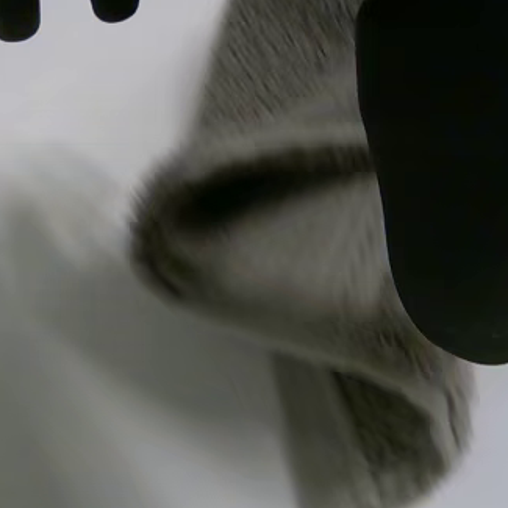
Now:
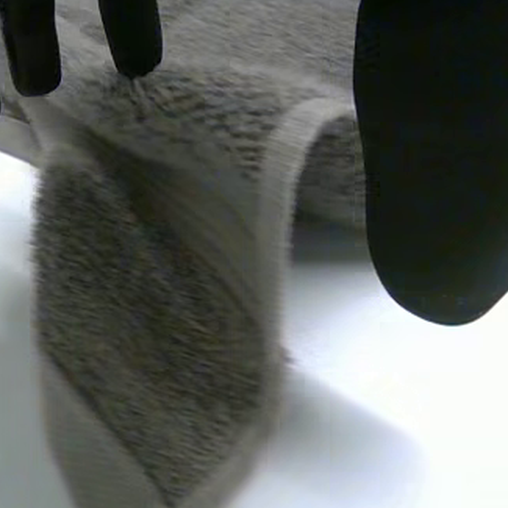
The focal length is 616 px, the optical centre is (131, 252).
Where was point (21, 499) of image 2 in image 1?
out of view
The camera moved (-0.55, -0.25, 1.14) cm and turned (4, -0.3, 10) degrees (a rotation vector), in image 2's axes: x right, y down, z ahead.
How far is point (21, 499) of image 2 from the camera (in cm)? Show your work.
Match in image 1: out of view, so can't triangulate
Depth ≈ 16.6 cm
